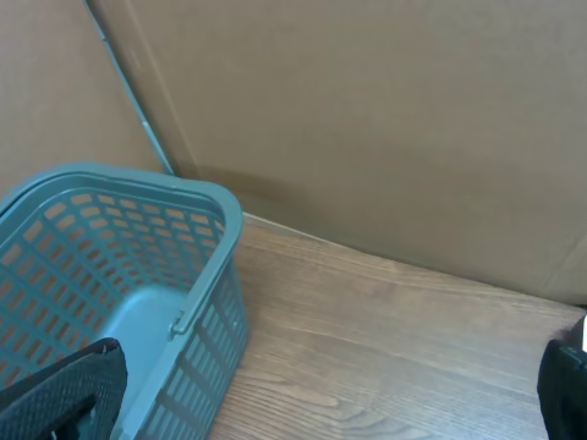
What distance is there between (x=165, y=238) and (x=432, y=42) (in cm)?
42.3

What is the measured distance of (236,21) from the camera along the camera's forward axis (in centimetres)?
51.5

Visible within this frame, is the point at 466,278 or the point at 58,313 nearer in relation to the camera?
the point at 58,313

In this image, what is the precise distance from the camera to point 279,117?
60.6 cm

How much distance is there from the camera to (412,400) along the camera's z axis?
21.64 inches

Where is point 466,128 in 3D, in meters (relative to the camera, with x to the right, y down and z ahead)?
(0.210, -0.111, 0.466)

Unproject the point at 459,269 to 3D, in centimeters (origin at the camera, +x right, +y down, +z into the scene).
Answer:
(28.7, 8.6, 66.7)

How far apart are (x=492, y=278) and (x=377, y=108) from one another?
359 mm

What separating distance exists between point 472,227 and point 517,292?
0.514 feet

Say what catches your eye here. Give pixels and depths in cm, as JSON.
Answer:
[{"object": "basket", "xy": [141, 190], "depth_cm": 50.4}]

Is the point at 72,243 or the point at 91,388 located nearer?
the point at 91,388

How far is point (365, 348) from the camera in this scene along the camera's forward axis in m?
0.61

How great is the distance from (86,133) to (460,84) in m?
0.60

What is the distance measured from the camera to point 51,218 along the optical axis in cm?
54.5

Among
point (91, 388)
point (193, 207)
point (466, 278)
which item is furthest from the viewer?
point (466, 278)

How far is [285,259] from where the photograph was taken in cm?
73.6

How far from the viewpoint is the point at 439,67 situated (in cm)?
42.8

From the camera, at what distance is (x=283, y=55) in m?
0.52
